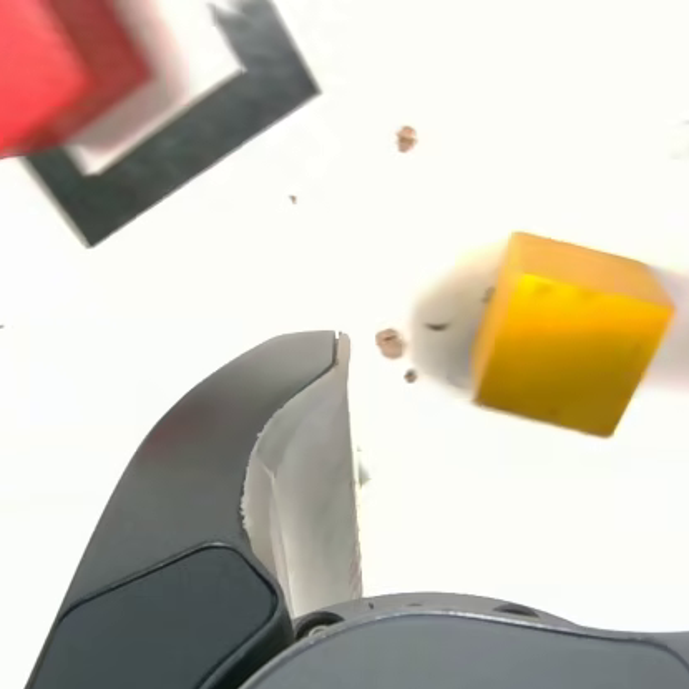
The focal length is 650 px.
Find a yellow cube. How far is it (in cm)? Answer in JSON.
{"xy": [575, 319], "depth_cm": 16.2}
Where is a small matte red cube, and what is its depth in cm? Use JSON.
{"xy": [22, 70], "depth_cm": 15.4}
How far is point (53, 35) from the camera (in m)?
0.149
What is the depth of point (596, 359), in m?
0.167
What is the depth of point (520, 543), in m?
0.253
